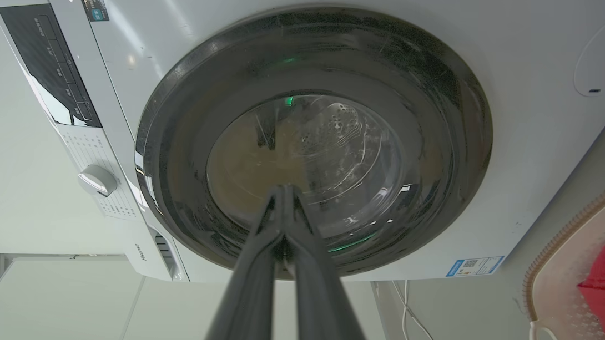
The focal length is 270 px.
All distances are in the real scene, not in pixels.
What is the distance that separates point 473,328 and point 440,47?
2.579ft

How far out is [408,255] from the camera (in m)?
0.549

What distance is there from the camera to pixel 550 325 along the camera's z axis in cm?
41.1

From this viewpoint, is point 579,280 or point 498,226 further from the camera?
point 498,226

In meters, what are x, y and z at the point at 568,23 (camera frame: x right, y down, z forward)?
(0.307, -0.170, 0.326)

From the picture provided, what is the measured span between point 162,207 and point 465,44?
44.2 cm

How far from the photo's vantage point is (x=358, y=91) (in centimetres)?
31.0

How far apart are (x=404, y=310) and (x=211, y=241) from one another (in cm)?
102.2

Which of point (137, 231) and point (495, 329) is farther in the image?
point (495, 329)

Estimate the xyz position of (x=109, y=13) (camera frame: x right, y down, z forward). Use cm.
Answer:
(-21.6, -17.6, 28.9)

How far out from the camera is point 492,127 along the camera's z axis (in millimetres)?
362

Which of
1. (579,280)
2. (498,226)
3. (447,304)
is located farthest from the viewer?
(447,304)

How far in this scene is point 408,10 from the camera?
0.976 ft

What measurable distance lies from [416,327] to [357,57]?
112.3 centimetres

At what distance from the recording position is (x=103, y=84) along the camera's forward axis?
1.092 ft

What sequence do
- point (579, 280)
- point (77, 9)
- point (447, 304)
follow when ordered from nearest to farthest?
point (77, 9) < point (579, 280) < point (447, 304)

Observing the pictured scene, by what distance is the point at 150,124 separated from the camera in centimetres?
30.9

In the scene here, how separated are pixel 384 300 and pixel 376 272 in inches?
37.13

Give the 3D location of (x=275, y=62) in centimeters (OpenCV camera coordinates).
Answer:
(-2.8, -10.8, 27.8)

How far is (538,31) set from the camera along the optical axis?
12.90 inches

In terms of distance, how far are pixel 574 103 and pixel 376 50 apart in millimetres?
321

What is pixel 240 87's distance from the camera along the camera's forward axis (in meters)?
0.294
